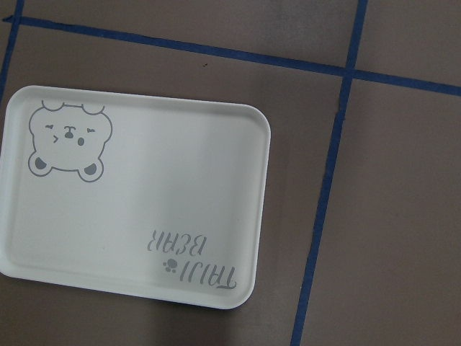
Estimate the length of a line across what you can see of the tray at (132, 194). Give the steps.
True size ≈ 22.6 cm
Opposite edges: (119, 293), (140, 95)
Size in pixels = √((140 − 119)² + (293 − 95)²) = 199 px
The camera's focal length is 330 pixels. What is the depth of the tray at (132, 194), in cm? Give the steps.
Depth = focal length × true size / size in pixels = 330 × 22.6 / 199 = 37.5 cm
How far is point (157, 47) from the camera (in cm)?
38.7
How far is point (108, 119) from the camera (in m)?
0.387
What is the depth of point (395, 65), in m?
0.364
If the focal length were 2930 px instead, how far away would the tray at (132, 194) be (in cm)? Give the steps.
Depth = focal length × true size / size in pixels = 2930 × 22.6 / 199 = 332.8 cm
